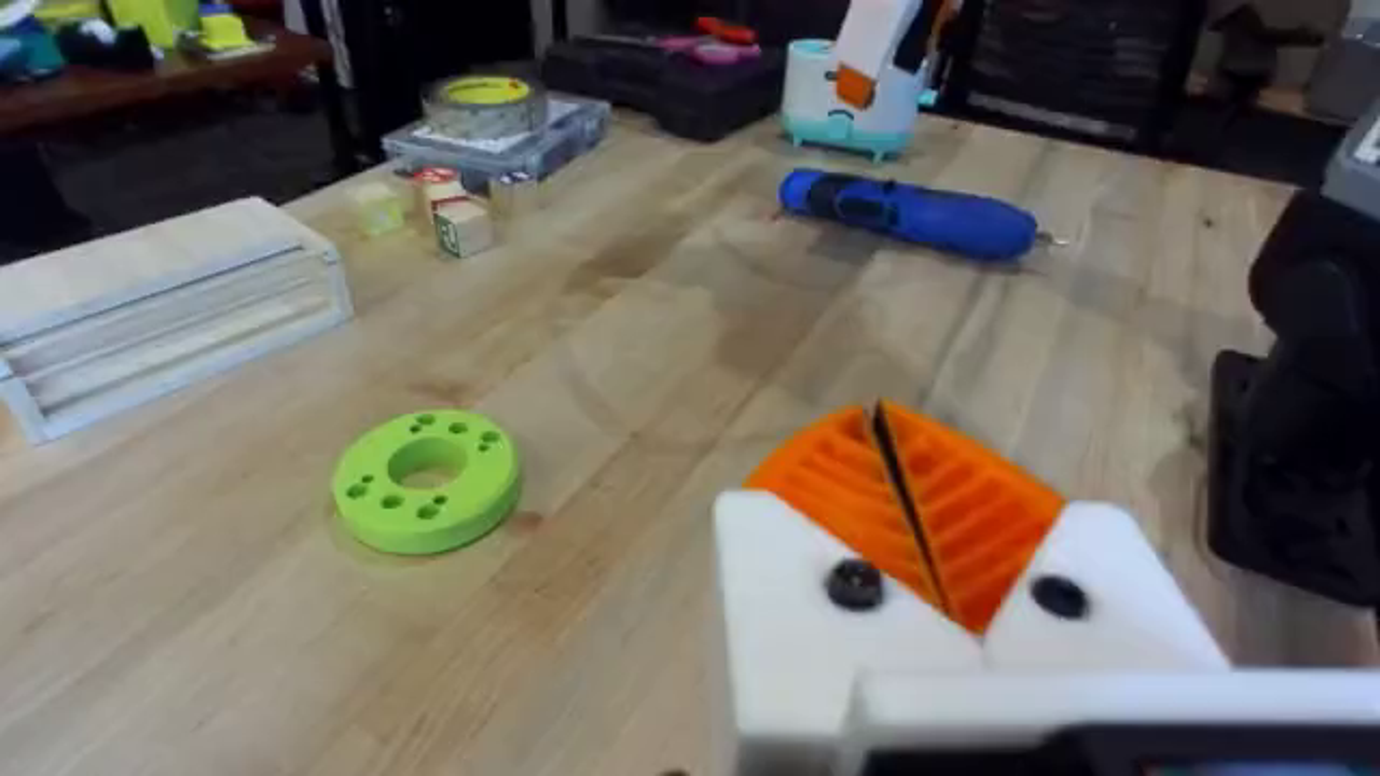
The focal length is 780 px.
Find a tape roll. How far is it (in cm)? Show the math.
Position in the image: (481, 106)
Edge pixels: (423, 107), (544, 107)
Size in pixels = 544 - 423 = 121 px
Actual size ≈ 10.7 cm
Distance = focal length * actual size / size in pixels = 780 * 10.7 / 121 = 69.0 cm
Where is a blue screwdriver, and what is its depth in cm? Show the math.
Position in the image: (964, 225)
Edge pixels: (787, 178), (1035, 242)
Size in pixels = sqrt((1035 - 787)^2 + (242 - 178)^2) = 256 px
Actual size ≈ 20.3 cm
Distance = focal length * actual size / size in pixels = 780 * 20.3 / 256 = 61.9 cm
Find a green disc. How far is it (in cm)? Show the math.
Position in the image: (428, 473)
Edge pixels: (333, 481), (518, 481)
Size in pixels = 518 - 333 = 185 px
Actual size ≈ 8.8 cm
Distance = focal length * actual size / size in pixels = 780 * 8.8 / 185 = 37.1 cm
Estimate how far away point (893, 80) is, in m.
0.740
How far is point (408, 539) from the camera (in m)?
0.358
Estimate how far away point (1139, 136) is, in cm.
158.1
